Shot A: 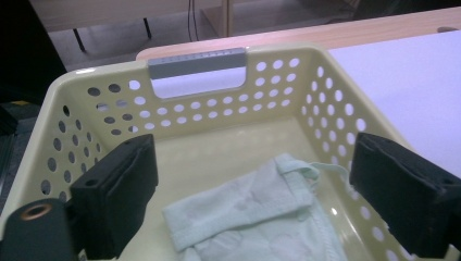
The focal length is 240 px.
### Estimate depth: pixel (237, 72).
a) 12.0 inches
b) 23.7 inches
a) 12.0 inches

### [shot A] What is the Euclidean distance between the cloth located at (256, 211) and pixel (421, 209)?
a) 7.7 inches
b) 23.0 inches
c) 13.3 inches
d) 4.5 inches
d) 4.5 inches

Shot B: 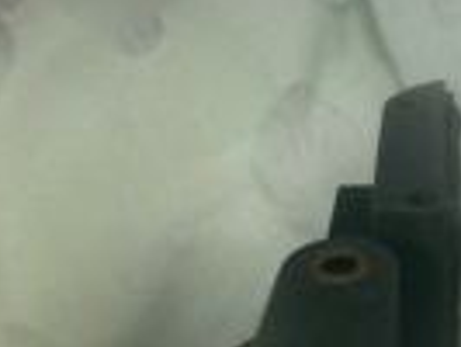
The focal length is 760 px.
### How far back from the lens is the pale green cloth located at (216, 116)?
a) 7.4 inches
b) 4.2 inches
b) 4.2 inches

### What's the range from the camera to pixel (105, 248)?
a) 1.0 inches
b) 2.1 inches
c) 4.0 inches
c) 4.0 inches

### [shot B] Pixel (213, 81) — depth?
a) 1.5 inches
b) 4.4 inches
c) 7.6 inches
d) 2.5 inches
b) 4.4 inches

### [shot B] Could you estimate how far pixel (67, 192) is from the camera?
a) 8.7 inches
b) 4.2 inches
b) 4.2 inches

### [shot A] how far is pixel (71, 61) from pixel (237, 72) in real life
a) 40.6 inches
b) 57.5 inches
b) 57.5 inches

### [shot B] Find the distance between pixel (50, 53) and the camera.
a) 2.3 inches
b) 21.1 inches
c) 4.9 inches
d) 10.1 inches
c) 4.9 inches

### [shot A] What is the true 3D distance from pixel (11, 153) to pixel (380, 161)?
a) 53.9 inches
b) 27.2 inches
a) 53.9 inches

